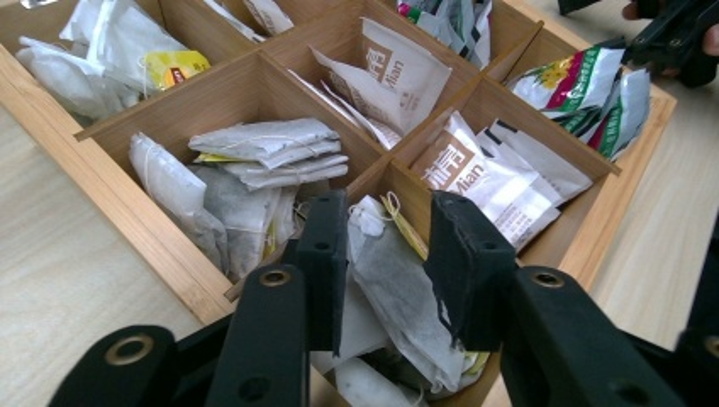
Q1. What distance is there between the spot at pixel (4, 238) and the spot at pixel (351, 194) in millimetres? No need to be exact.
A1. 163 mm

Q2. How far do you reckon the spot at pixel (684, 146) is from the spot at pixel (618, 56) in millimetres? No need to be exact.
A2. 178 mm

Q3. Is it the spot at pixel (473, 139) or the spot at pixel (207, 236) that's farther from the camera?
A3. the spot at pixel (473, 139)

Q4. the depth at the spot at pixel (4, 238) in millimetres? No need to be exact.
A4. 164 mm

